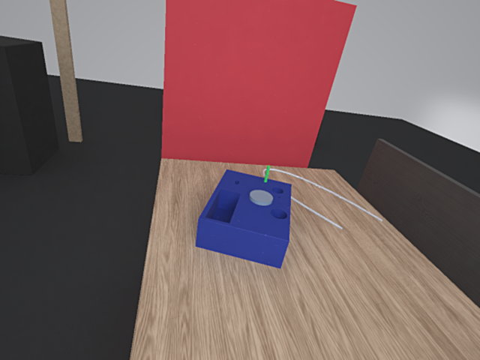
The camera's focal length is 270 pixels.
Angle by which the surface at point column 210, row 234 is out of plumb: 0°
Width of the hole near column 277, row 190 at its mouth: 2.7 cm
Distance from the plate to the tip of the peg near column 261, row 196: 0.7 cm
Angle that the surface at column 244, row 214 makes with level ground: 0°
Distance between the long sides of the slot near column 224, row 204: 4.5 cm
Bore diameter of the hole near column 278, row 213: 3.4 cm
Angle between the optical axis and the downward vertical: 62°
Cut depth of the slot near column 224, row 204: 4.8 cm
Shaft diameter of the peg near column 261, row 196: 4.9 cm
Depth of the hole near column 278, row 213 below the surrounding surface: 2.0 cm
